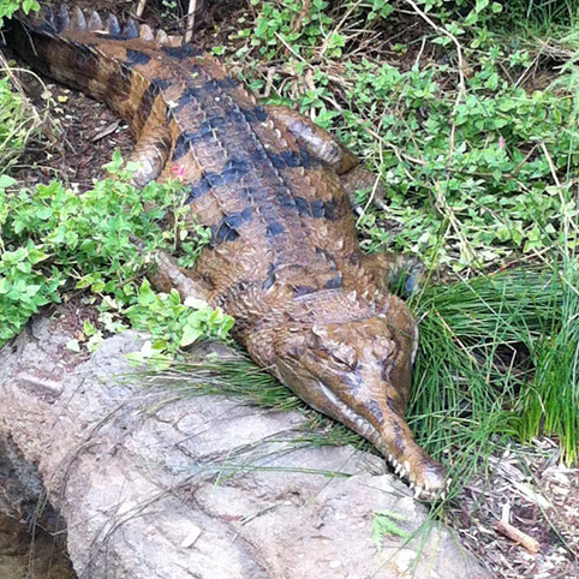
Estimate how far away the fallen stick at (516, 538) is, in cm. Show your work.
Edges: (496, 522), (540, 551)
True size ≈ 16.0 cm
Size in pixels = √((540 - 496)² + (551 - 522)²) = 53 px
Focal length ≈ 1070 px
Distance = focal length × true size / size in pixels = 1070 × 16.0 / 53 = 323.0 cm
